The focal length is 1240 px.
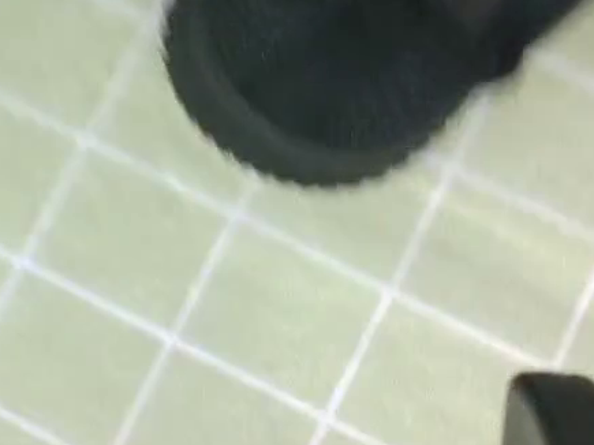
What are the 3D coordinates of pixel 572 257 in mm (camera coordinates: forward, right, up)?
(361, 75, -9)

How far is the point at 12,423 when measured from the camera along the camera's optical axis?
1.140 feet

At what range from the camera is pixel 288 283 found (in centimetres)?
35.4

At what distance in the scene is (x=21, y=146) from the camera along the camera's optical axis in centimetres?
34.9

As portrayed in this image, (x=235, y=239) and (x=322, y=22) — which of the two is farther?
(x=235, y=239)

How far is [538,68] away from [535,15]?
74 millimetres

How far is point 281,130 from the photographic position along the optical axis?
12.10 inches

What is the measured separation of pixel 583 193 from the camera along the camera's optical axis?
36.1cm

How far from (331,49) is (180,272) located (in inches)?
3.73

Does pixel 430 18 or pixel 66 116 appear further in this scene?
pixel 66 116

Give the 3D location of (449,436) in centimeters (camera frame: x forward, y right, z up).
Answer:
(35.6, 4.1, -5.9)

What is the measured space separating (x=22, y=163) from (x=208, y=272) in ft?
0.203

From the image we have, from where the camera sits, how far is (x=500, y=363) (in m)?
0.358

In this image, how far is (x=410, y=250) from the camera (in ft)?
1.171

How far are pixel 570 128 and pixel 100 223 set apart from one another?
13.4 centimetres

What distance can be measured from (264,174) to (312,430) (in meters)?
0.077

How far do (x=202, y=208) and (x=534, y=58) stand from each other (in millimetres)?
102

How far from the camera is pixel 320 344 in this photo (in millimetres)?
354

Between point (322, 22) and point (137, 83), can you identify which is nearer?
point (322, 22)

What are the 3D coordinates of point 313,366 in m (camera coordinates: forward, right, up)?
(0.354, 0.004, -0.040)

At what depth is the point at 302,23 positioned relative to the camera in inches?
11.13
